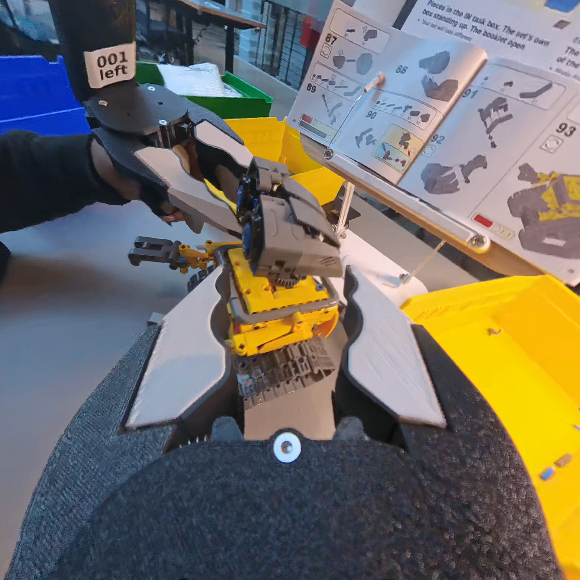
what is distance of the spot at (385,431) to the camera
[A] 65 mm
[B] 9 mm
[C] 18 mm
[D] 34 mm
Answer: A
For the spot at (319,133) and the spot at (228,23), whose distance to the camera is larger?
[A] the spot at (228,23)
[B] the spot at (319,133)
Answer: A
Tell which is farther away: the spot at (51,102) or the spot at (108,85).
[A] the spot at (108,85)
[B] the spot at (51,102)
Answer: B
From this vantage point, how far off is the spot at (259,285)?
[A] 127 mm
[B] 198 mm
Answer: B
Any idea how far the spot at (108,85) is from the spot at (259,285)?
[A] 88 mm
[B] 196 mm
[C] 58 mm
[D] 131 mm
Answer: B
